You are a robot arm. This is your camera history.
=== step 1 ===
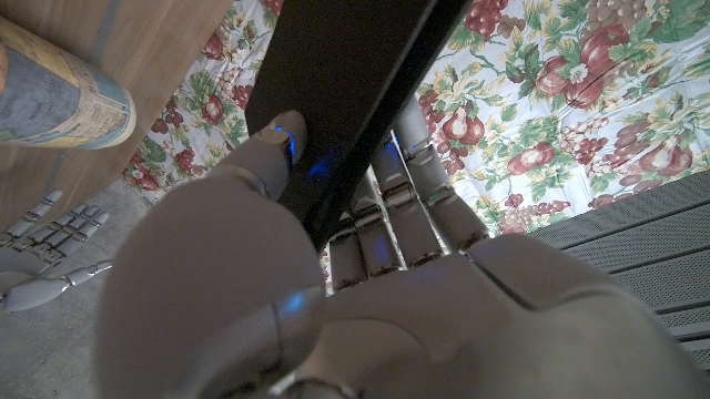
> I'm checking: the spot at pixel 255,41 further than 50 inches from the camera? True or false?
False.
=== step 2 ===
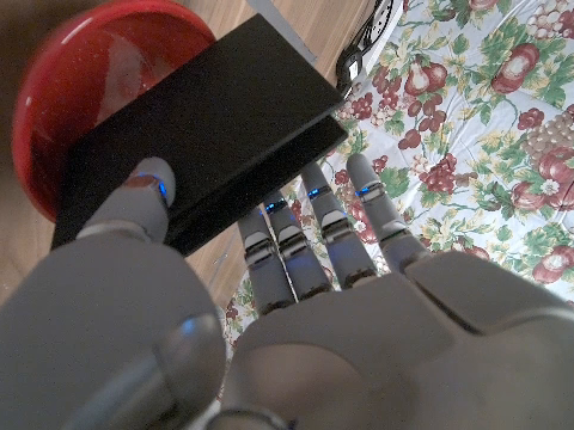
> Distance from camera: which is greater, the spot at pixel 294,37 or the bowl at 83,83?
spot at pixel 294,37
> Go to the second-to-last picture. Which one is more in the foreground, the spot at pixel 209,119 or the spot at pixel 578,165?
spot at pixel 578,165
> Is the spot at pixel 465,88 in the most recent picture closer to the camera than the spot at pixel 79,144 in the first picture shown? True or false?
False.
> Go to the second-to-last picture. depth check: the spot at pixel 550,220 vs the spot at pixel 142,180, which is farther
spot at pixel 142,180
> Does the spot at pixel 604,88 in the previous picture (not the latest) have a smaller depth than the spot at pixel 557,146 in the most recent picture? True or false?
True.
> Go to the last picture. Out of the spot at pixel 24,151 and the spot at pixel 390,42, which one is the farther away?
spot at pixel 390,42
